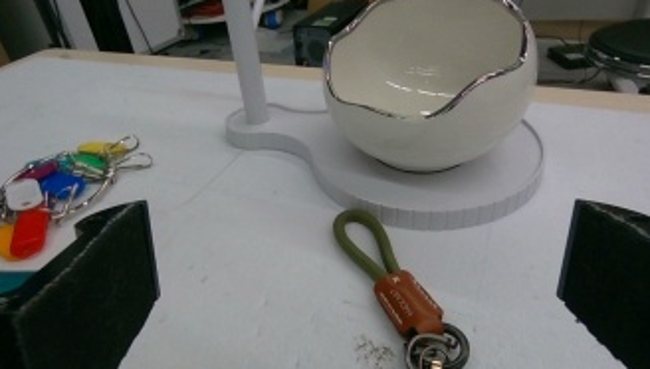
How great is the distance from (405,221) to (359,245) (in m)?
0.033

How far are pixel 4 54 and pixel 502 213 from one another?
2.051 m

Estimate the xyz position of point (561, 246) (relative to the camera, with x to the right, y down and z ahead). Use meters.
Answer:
(0.137, 0.036, 0.251)

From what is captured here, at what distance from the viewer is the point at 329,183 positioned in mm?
298

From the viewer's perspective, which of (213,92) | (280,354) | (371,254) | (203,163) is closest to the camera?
(280,354)

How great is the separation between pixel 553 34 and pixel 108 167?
7.802 feet

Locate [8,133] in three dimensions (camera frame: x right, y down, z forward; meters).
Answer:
(-0.323, -0.052, 0.428)

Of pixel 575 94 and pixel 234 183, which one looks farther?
pixel 575 94

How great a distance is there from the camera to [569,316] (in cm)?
21.4

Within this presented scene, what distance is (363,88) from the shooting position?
321 mm

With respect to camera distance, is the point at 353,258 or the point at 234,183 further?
the point at 234,183

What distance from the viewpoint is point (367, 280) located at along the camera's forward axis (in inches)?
9.48

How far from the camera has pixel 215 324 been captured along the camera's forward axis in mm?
224

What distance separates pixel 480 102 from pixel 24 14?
2.016 m

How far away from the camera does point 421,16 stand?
312 millimetres

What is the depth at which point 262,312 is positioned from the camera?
228 mm

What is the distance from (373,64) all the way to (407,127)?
9.7 centimetres

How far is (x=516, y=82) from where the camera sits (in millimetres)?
243

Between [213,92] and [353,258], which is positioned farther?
[213,92]

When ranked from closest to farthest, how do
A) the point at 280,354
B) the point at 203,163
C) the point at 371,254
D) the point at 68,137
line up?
the point at 280,354
the point at 371,254
the point at 203,163
the point at 68,137

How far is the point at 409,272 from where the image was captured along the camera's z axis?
0.756 feet

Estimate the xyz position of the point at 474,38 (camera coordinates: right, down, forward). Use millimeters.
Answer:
(101, -98, 297)

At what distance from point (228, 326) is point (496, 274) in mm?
148
